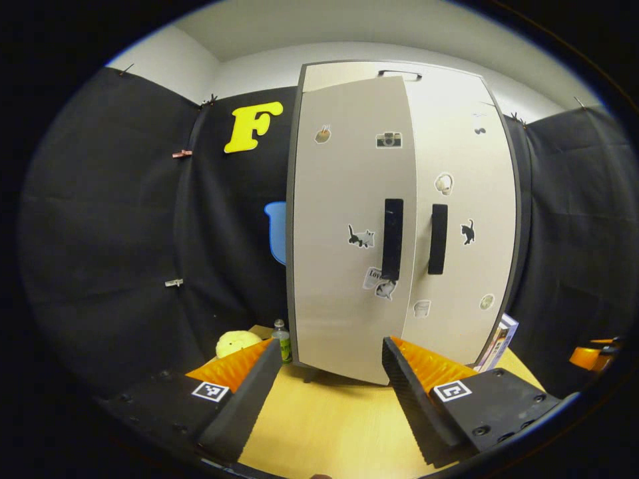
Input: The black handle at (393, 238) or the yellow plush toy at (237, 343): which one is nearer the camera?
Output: The nearer one is the black handle.
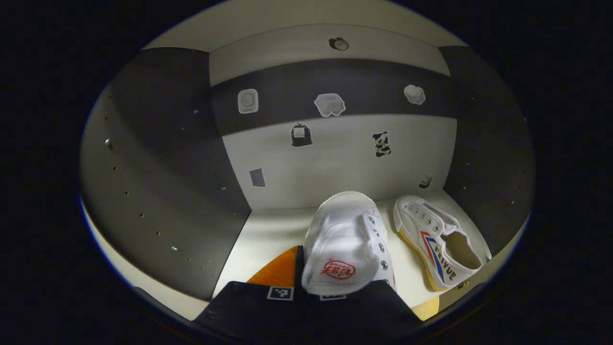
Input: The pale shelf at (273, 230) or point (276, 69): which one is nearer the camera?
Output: The nearer one is point (276, 69).
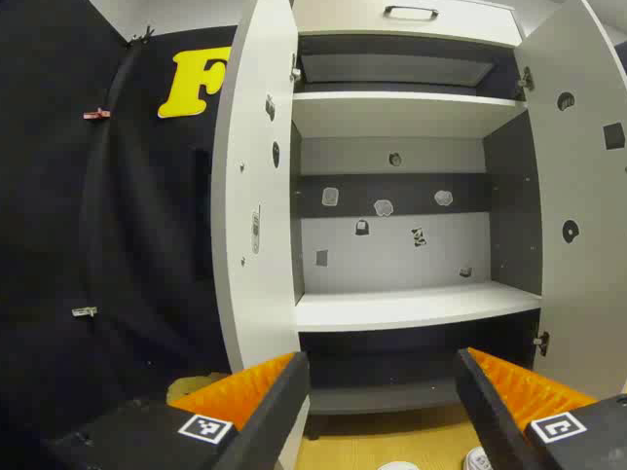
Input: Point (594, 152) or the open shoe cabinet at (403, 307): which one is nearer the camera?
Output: The nearer one is point (594, 152).
